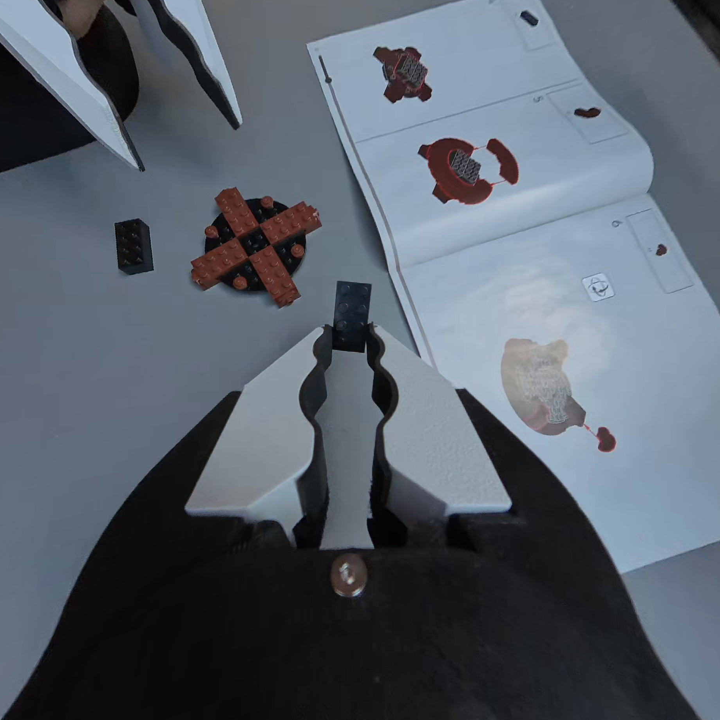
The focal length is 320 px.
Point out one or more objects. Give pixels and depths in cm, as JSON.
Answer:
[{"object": "black brick", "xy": [352, 311], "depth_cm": 14.6}]

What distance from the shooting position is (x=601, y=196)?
0.659 feet

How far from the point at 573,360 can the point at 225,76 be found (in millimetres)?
251

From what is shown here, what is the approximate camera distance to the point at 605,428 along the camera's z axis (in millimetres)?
181

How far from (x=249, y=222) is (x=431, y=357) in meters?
0.14

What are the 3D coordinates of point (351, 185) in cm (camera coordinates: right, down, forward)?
(-0.6, -11.8, 21.0)

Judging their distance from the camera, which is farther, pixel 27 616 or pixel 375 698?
pixel 27 616

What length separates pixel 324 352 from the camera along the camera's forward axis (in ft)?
0.40

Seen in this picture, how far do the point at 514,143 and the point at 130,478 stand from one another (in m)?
0.31

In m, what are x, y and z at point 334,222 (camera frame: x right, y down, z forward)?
(-0.017, -0.091, 0.205)

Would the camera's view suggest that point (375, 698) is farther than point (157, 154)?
No

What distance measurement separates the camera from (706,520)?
0.17m

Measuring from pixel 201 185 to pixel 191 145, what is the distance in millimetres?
33

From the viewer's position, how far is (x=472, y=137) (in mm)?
209

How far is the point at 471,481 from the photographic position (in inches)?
2.74

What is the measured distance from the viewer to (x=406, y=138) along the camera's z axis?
0.697 ft

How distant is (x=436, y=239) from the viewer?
19.4cm

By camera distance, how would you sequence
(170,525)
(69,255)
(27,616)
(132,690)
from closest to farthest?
(132,690)
(170,525)
(27,616)
(69,255)
